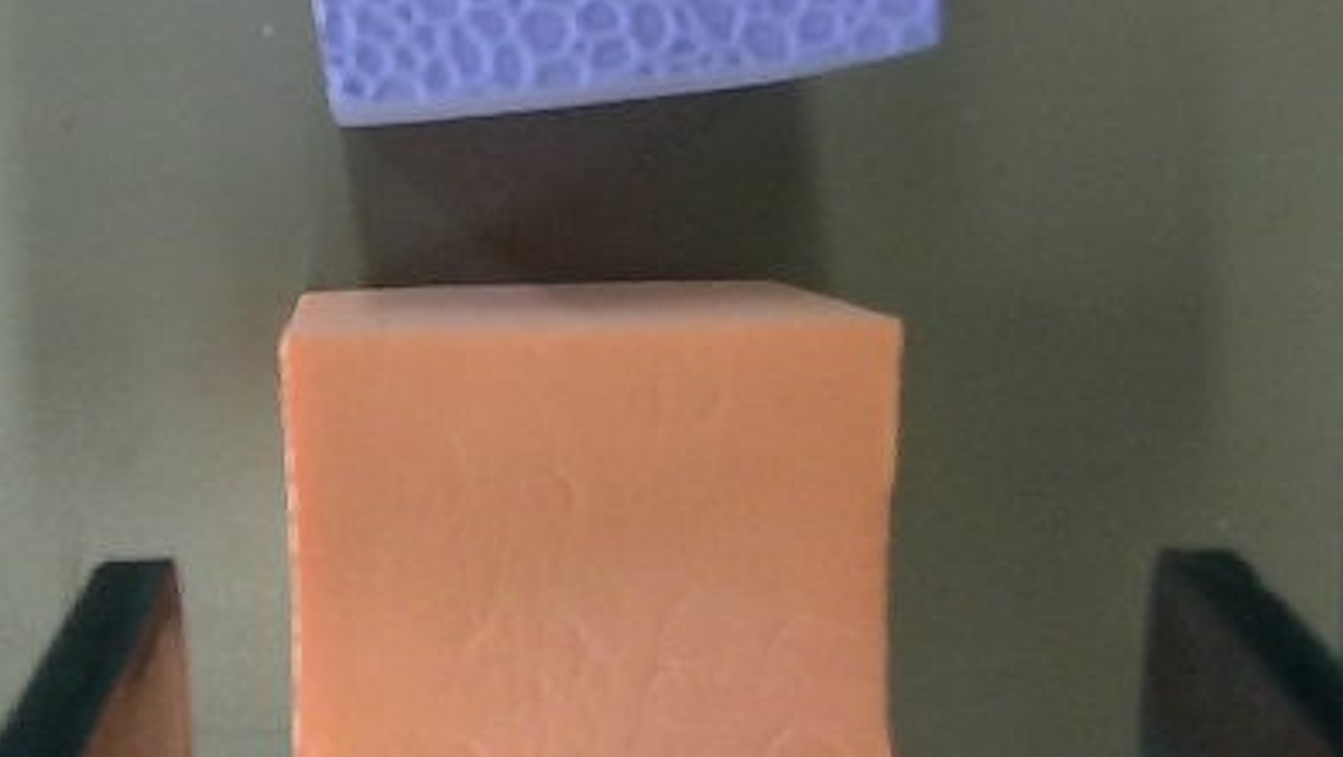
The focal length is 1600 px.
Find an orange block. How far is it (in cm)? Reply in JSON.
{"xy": [594, 508], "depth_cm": 15.4}
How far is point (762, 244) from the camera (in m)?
0.215
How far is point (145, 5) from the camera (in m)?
0.207
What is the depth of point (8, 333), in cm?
20.7
